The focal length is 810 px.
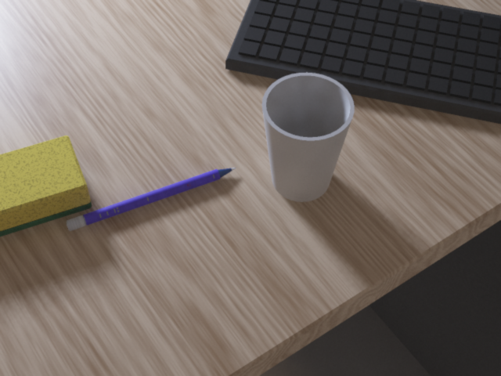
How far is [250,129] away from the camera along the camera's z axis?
0.692m

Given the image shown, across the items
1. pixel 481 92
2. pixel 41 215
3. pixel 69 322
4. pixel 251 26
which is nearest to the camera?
pixel 69 322

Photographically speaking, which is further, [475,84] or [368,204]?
[475,84]

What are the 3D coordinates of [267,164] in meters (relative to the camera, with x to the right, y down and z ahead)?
(0.014, -0.019, 0.669)

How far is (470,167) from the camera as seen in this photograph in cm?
67.0

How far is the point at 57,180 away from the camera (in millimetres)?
619

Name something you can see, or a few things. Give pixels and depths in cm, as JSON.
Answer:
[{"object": "cup", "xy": [305, 117], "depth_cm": 63.9}]

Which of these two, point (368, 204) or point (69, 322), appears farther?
point (368, 204)

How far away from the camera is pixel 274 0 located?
76.8cm

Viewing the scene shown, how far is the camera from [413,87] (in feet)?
2.305

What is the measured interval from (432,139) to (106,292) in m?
0.302

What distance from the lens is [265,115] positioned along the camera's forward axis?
58.4cm

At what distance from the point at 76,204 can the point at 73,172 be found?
0.025 meters

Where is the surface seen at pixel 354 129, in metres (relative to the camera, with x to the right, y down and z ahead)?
(0.089, -0.050, 0.693)

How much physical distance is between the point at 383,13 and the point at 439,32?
5.5 centimetres

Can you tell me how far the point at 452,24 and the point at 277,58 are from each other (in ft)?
0.557

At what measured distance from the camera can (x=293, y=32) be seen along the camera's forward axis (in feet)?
2.432

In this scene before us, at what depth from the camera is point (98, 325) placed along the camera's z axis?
1.895 feet
